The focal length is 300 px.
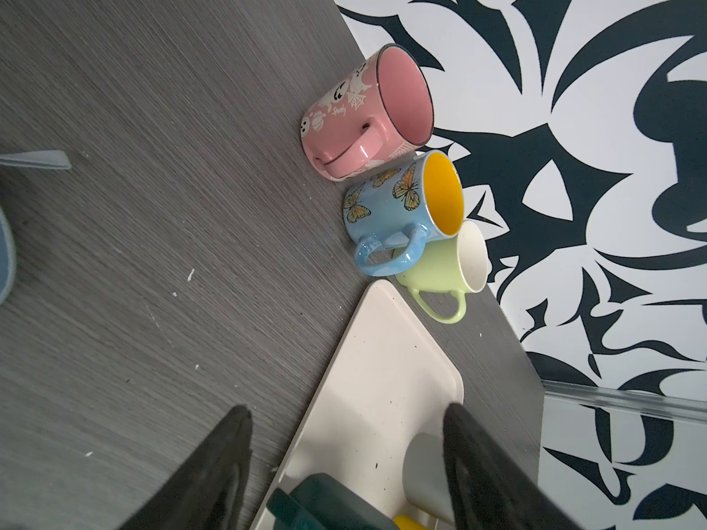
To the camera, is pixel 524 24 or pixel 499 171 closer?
pixel 524 24

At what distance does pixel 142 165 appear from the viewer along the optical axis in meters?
0.22

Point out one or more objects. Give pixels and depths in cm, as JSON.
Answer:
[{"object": "grey mug", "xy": [423, 468], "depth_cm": 38.3}]

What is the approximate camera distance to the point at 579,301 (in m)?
0.63

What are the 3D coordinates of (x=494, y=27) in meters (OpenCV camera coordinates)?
(0.179, -0.284, 0.372)

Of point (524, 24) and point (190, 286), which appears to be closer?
point (190, 286)

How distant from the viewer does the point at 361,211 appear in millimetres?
329

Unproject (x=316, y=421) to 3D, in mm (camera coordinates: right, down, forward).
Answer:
(-38, 146, 302)

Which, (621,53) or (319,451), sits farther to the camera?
(621,53)

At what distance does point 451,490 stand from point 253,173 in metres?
0.27

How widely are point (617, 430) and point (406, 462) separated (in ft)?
2.25

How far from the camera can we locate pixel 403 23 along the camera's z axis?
40.4 centimetres

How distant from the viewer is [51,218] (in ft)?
0.59

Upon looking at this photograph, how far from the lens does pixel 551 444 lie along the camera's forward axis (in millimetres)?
807

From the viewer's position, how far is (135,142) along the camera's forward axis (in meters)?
0.21

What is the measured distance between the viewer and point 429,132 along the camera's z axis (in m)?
0.29

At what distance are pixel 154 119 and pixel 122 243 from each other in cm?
9.5

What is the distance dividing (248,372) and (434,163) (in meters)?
0.27
